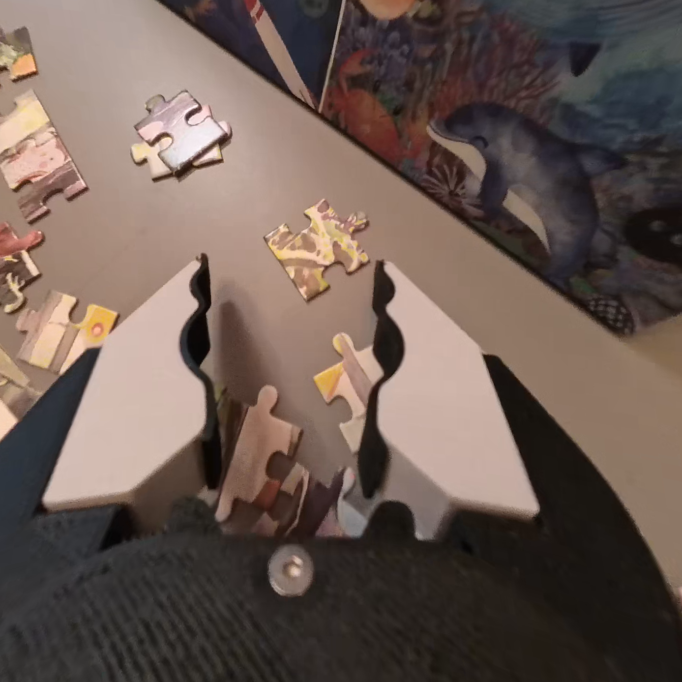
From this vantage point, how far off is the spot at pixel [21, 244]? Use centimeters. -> 16 centimeters
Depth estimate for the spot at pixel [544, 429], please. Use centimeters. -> 8 centimeters
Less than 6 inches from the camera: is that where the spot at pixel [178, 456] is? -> yes
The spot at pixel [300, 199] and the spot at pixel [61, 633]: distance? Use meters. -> 0.15 meters
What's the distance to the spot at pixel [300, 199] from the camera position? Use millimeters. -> 166 millimeters
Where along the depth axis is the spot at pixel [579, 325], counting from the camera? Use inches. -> 6 inches
